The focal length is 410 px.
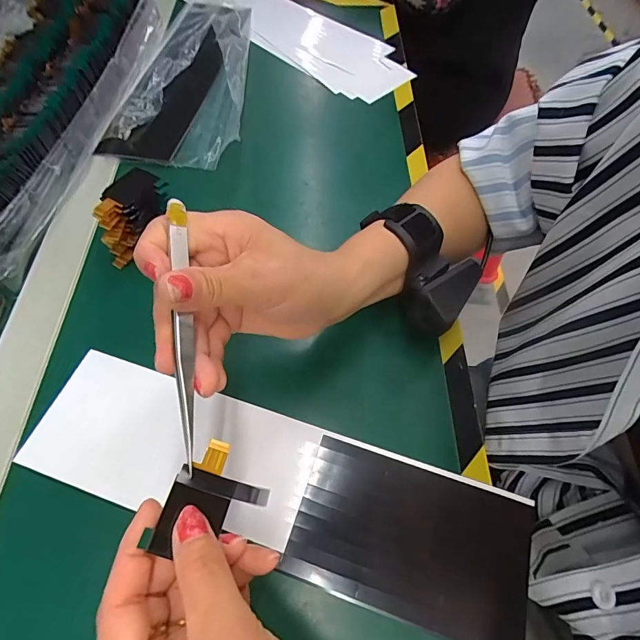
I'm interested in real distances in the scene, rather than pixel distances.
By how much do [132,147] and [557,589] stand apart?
505 mm

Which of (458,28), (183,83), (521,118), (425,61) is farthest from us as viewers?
(425,61)

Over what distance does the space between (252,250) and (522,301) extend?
0.727 ft

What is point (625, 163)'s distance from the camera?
0.694 feet

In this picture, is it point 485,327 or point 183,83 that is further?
point 485,327

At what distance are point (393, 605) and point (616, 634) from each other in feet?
0.682

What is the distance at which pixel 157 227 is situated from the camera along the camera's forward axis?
0.652 ft

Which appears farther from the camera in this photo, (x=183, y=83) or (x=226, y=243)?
(x=183, y=83)

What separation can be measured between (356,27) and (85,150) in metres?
0.379

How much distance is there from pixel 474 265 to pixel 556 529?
8.12 inches

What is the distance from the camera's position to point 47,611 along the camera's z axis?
0.741ft

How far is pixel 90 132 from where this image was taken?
409 millimetres

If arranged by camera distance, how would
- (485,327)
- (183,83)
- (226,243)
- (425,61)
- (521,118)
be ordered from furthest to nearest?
(485,327) → (425,61) → (183,83) → (521,118) → (226,243)

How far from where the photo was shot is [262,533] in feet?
0.790

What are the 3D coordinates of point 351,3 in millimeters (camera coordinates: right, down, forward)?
(45, -456, 592)

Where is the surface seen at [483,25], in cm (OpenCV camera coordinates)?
(27.3, -49.3, 68.6)

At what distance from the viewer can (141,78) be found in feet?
1.533

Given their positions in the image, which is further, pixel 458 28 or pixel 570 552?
pixel 458 28

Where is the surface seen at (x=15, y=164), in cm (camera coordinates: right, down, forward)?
(-24.5, -12.5, 33.0)

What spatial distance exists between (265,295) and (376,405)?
0.141 metres

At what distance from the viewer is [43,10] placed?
47.5 cm

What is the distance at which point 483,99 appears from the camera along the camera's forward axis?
2.649ft

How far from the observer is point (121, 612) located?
15.5 cm
